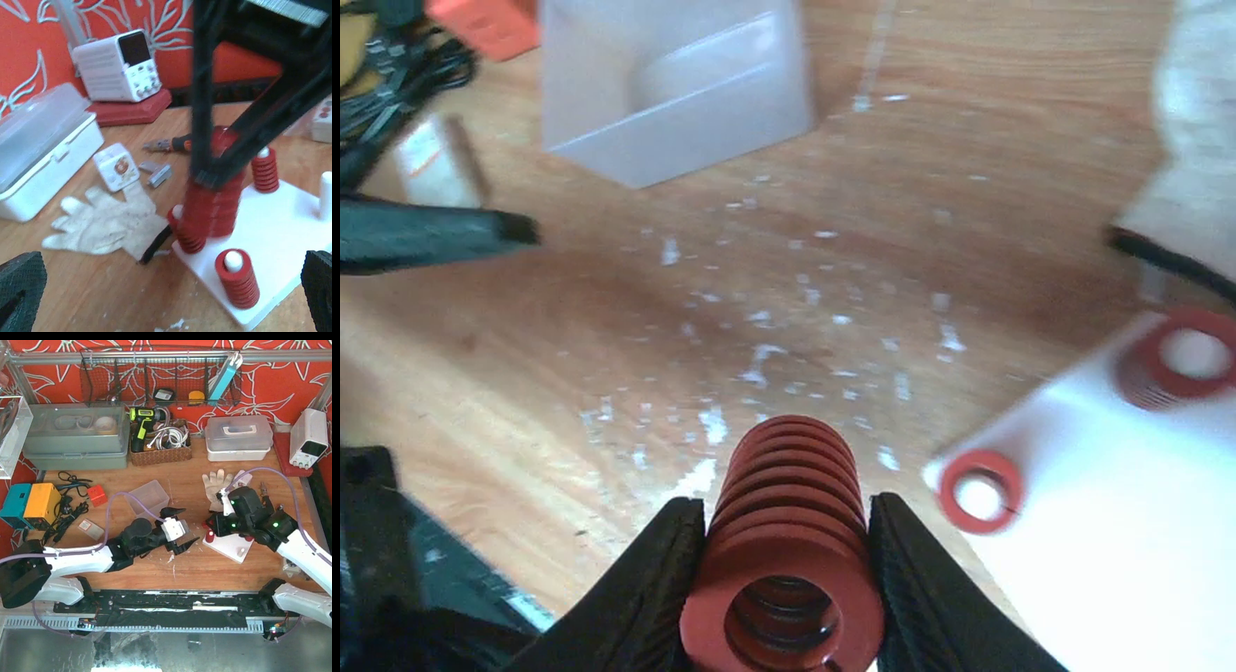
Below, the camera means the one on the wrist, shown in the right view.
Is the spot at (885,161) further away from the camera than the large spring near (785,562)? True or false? true
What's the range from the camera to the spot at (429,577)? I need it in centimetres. 36.4 centimetres
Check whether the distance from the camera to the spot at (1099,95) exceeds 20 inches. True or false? false
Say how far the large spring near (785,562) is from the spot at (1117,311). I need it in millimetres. 224 millimetres
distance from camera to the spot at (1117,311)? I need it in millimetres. 240 millimetres
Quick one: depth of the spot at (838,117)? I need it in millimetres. 311 millimetres
